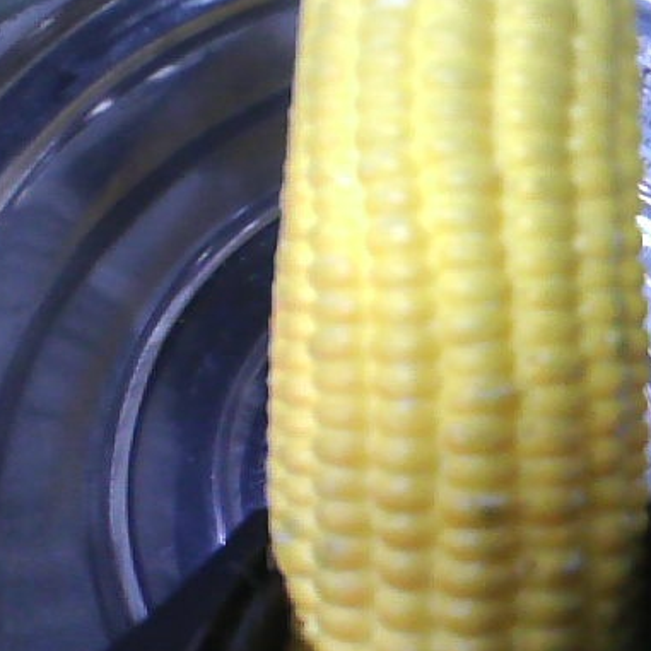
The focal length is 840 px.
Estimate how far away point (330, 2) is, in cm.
9.3
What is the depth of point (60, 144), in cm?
19.9
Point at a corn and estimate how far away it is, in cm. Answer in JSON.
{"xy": [457, 492], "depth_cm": 8.4}
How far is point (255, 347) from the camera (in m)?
0.259
